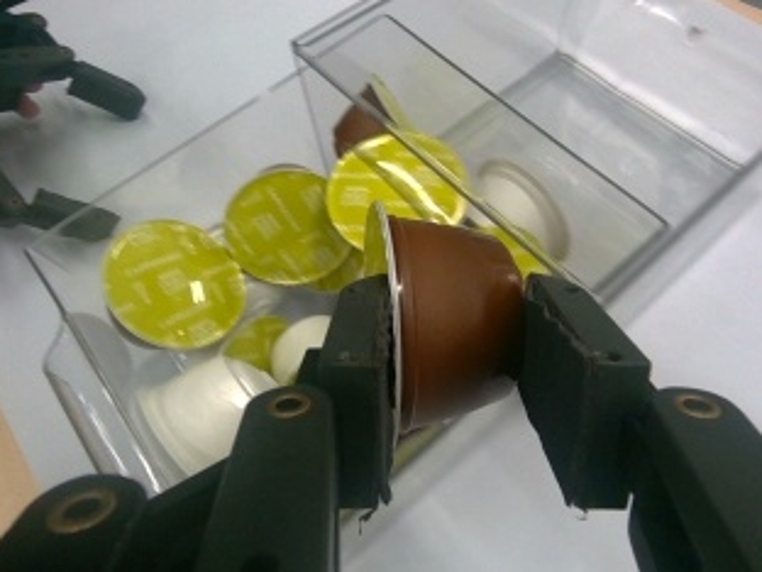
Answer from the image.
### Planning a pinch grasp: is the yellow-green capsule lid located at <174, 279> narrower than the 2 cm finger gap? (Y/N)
N

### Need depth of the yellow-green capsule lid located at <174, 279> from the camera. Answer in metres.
about 0.197 m

